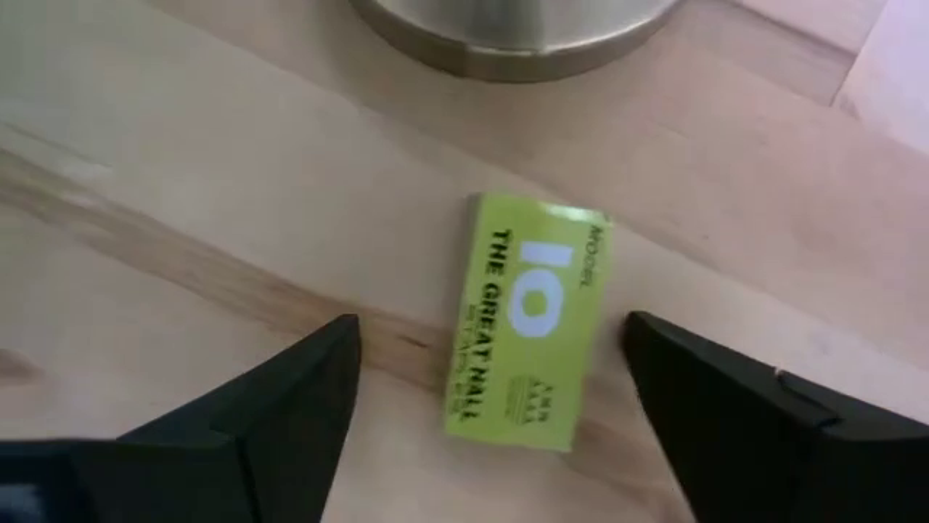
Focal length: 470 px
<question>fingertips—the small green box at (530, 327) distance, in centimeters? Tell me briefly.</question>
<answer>The small green box at (530, 327) lies roughly 1.4 cm from the fingertips.</answer>
